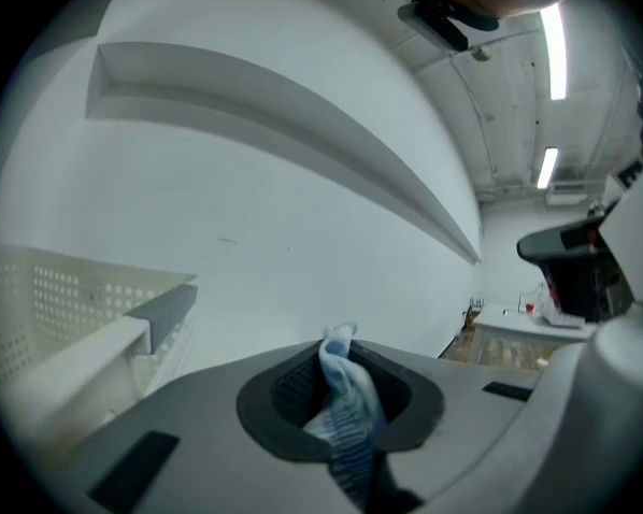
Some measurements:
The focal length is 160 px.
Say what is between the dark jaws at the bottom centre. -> A blue and white cloth
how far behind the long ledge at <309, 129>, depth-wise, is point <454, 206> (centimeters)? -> 60.2 centimeters, approximately.
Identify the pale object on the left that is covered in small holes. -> It is a white plastic basket with perforated sides.
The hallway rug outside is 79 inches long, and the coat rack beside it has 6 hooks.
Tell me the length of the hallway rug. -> 79 inches
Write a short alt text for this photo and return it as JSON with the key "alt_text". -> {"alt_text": "Fisheye view of a white room with a gripper holding a piece of fabric near a wall"}
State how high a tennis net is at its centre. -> A tennis net is 3 feet (about 0.91 metres) high at its centre.
